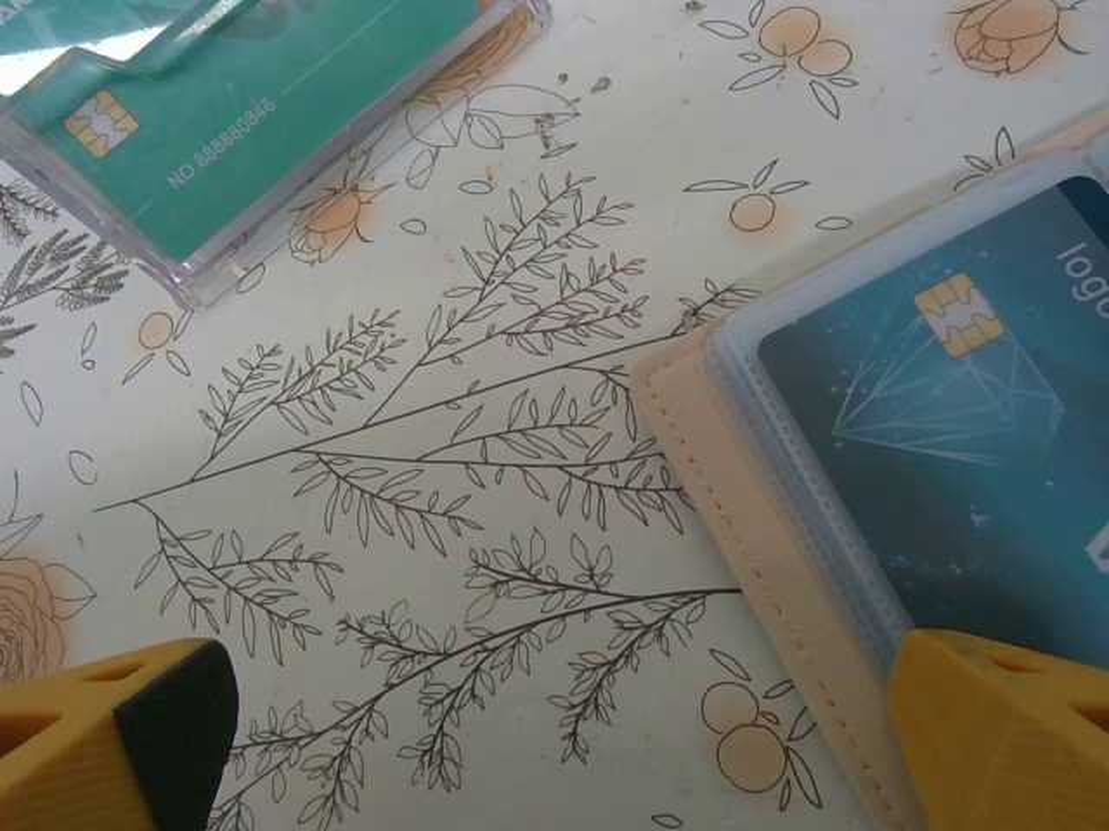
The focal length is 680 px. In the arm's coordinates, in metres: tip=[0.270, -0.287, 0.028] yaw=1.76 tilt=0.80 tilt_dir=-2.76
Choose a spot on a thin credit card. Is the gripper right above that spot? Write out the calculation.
Thin credit card: at (945, 388)
Going straight down, the gripper lands at: (587, 666)
Error right in the image ≈ 0.059 m
Error up in the image ≈ 0.040 m
Image right, in the arm's axes = (cos(yaw), sin(yaw)) = (cos(1.76), sin(1.76)) = (-0.188, 0.982)
Image up, in the arm's axes = (-sin(yaw), cos(yaw)) = (-0.982, -0.188)
Move = error right · image right + error up · image up = 0.059 · (-0.188, 0.982) + 0.040 · (-0.982, -0.188) = (-0.050, 0.050) m
Target = tip + move = (0.270, -0.287) + (-0.050, 0.050) = (0.220, -0.237) m
Length of the move = √((-0.050)² + 0.050²) = 0.071 m
Lined up (within 0.02 m)? 0.071 ≥ 0.02, so no
